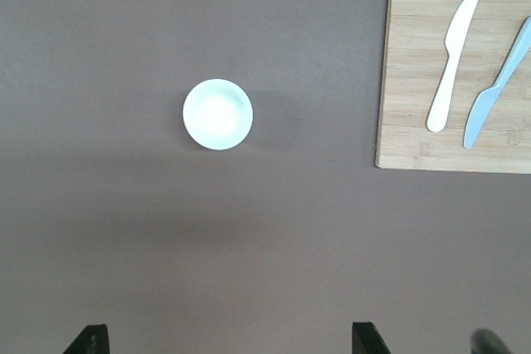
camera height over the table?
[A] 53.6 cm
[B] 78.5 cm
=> A
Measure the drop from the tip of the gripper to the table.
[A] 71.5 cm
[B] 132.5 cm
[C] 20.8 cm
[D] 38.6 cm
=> D
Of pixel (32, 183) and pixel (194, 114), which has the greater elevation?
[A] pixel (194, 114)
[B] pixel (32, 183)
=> A
